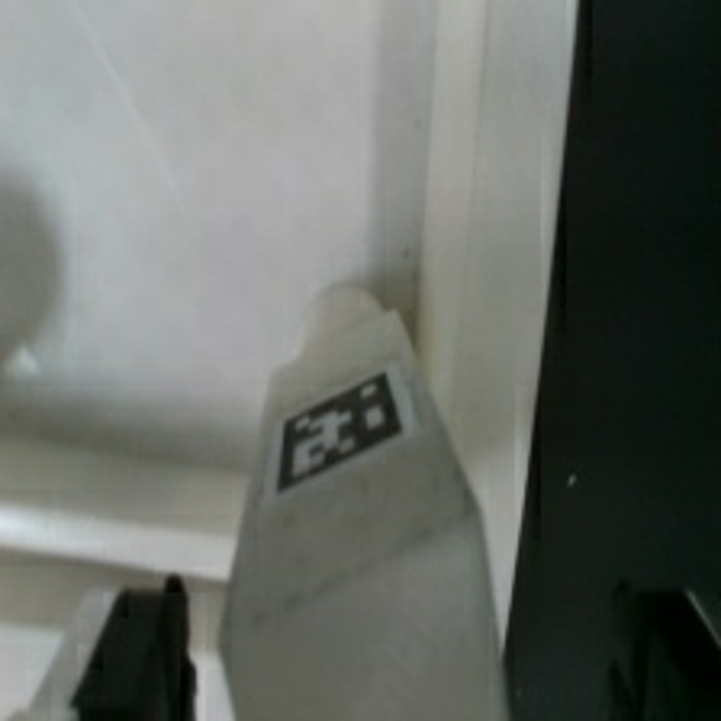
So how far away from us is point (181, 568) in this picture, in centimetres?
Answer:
About 12.5 centimetres from the camera.
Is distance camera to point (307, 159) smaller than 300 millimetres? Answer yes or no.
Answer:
yes
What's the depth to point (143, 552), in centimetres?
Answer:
Maybe 12.4 centimetres.
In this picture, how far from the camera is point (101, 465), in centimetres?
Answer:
Close to 14.2 centimetres.
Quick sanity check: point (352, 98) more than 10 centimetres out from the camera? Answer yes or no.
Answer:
yes
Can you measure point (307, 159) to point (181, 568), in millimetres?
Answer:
About 68 millimetres apart.
